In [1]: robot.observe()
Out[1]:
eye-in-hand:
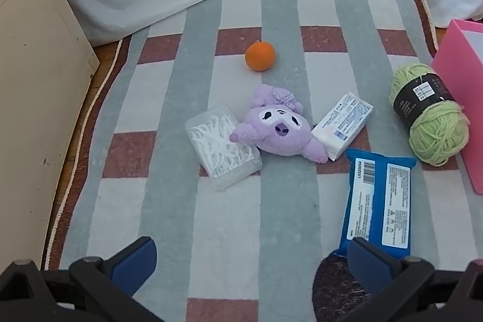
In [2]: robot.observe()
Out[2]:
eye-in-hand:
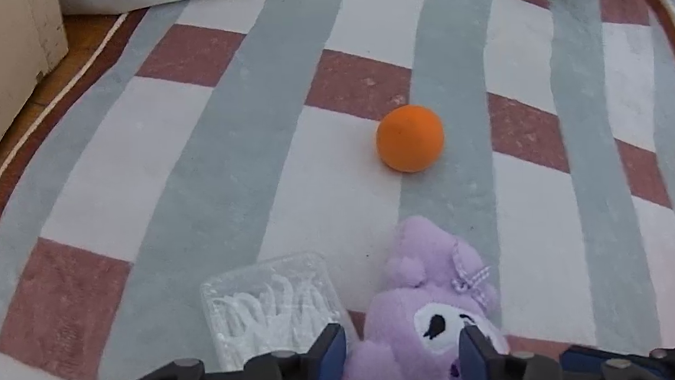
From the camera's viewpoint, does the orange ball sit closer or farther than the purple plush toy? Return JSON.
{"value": "farther"}

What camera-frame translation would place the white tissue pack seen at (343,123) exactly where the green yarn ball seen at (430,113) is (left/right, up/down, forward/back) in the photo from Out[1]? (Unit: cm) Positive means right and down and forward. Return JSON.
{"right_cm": 8.6, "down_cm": -0.7, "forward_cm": -5.7}

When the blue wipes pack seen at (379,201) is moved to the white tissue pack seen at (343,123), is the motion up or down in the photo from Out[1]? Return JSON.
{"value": "up"}

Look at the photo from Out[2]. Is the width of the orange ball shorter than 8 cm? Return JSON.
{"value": true}

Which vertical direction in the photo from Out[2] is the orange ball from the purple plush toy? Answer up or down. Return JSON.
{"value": "up"}

